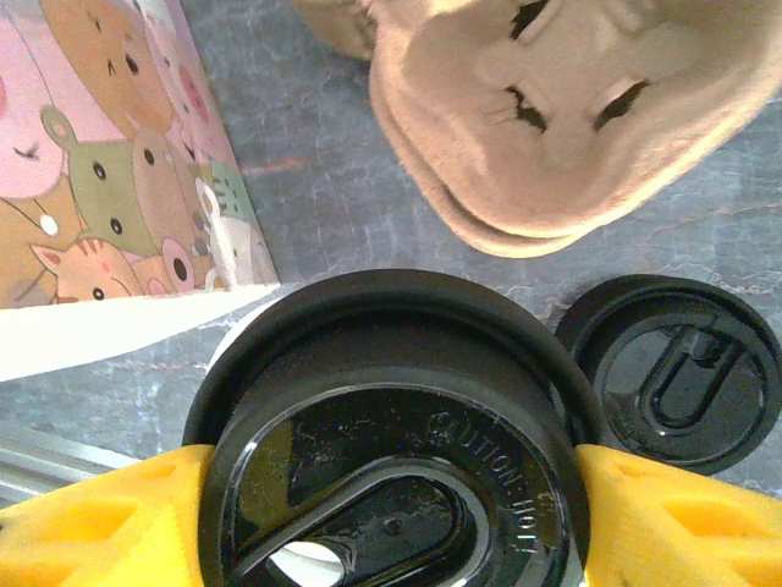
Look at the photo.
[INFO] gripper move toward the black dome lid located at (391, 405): Left: 0.1 cm; up: 2.0 cm; back: 0.5 cm
